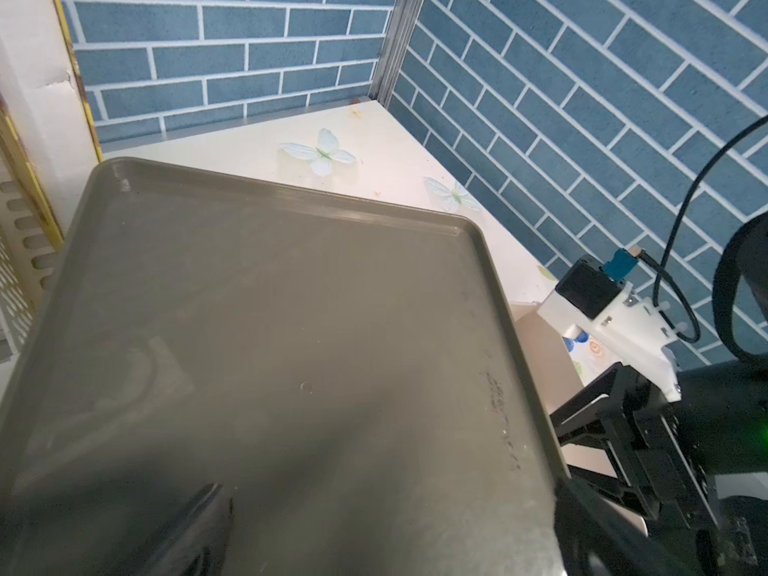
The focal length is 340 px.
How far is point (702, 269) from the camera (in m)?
0.493
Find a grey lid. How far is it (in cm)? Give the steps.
Pixel: (272, 342)
Edge pixels: (17, 367), (526, 367)
Size in the image = 526 - 17 = 509 px
Real size ~ 19.6 cm
Depth = focal length * real size / size in the image = 340 * 19.6 / 509 = 13.1 cm
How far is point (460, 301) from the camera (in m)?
0.187
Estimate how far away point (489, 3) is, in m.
0.534
